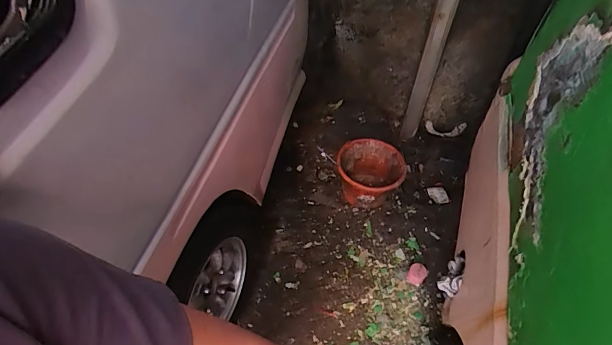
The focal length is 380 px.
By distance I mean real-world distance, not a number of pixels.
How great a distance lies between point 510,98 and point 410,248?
0.767 meters

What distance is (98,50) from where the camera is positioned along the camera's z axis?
22.02 inches

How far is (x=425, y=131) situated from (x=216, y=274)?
115.2 centimetres

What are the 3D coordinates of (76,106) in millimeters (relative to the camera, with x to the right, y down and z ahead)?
(-349, -101, 576)

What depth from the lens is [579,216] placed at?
1.520 ft

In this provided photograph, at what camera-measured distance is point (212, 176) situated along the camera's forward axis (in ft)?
2.852

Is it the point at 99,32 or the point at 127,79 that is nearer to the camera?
the point at 99,32

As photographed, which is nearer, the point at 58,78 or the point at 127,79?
the point at 58,78

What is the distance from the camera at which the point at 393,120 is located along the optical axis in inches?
67.39

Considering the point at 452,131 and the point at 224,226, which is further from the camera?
the point at 452,131

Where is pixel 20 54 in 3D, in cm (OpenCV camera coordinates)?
(-32.7, -13.6, 43.5)

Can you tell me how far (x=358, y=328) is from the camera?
50.55 inches

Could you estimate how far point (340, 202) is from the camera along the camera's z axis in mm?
1564

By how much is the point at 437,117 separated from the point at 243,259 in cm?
109.4

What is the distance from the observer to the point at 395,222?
154.0 cm

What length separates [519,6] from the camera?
1.288 meters

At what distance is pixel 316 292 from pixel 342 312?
0.116 m

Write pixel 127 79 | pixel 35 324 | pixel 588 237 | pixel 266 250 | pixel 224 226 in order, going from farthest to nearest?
pixel 266 250 → pixel 224 226 → pixel 127 79 → pixel 588 237 → pixel 35 324

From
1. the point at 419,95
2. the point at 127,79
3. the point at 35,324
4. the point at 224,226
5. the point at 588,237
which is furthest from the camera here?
the point at 419,95

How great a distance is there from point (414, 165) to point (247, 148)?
892mm

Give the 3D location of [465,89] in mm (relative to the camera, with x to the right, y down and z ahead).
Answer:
(669, -350, 1594)

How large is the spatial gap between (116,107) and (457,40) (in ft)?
4.195

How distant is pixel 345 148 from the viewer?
1.545m
